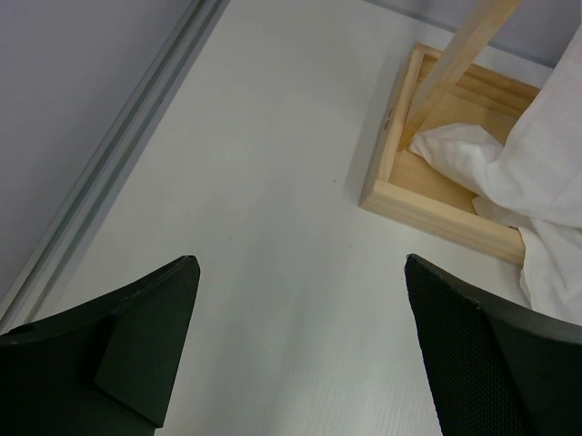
Operator: How far away does point column 406, row 155 sit from the point where this was shot?
a) 46.4 cm
b) 96.8 cm
c) 22.2 cm
Robot: a) 46.4 cm
Operator: Please give distance of point column 483, row 154 from point column 55, row 183.
a) 26.0 cm
b) 48.1 cm
Robot: b) 48.1 cm
Operator: Estimate the distance that separates point column 121, row 326 and point column 348, row 209.
a) 35.9 cm
b) 72.0 cm
Robot: a) 35.9 cm
Operator: What is the direct line distance between point column 215, row 82 and point column 406, row 155?
a) 116.9 cm
b) 44.1 cm
c) 71.8 cm
d) 27.1 cm
Robot: d) 27.1 cm
Operator: At what distance from the camera does point column 483, row 154 appear?
a) 18.0 cm
b) 38.6 cm
c) 8.4 cm
Robot: b) 38.6 cm
Operator: Give me the depth of point column 348, row 209.
a) 62.4 cm
b) 42.9 cm
Robot: b) 42.9 cm
Operator: Looking at this photo, is point column 215, row 82 farther from the camera than point column 121, row 326?
a) Yes
b) No
Robot: a) Yes
Operator: What is the distance between the camera and point column 202, row 264?
a) 24.5 cm
b) 38.4 cm
Robot: b) 38.4 cm
